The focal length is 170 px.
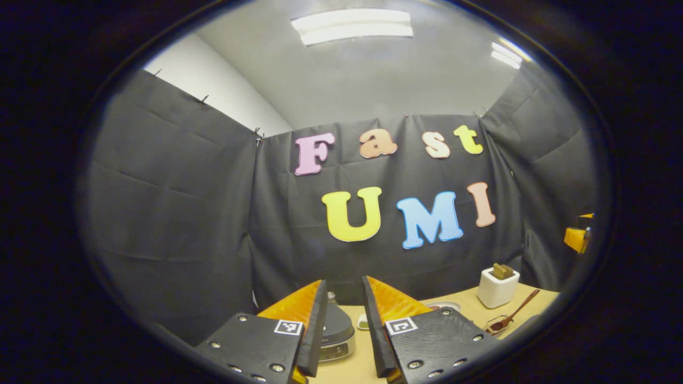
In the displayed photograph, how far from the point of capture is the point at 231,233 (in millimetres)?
875

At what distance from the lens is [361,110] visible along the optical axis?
2.625m

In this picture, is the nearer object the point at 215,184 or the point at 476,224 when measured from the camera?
the point at 476,224

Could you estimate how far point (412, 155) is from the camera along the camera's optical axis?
100.7 centimetres

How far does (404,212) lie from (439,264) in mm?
412

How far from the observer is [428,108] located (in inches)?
93.21

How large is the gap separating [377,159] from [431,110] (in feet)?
7.881

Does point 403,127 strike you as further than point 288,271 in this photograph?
Yes

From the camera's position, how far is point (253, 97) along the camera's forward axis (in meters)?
1.845

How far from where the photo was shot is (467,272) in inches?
27.29

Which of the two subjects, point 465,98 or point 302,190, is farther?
point 465,98

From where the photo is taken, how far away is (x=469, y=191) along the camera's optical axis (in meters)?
0.840

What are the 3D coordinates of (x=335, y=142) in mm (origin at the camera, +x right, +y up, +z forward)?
(-48, 410, 1166)

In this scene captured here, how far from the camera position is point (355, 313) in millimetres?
617

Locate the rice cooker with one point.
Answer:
[336, 335]

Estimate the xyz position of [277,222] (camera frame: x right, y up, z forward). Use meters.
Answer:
(-0.405, -0.211, 1.003)

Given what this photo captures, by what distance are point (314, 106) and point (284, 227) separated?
2463 millimetres

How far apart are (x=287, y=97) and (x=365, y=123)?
1894 mm
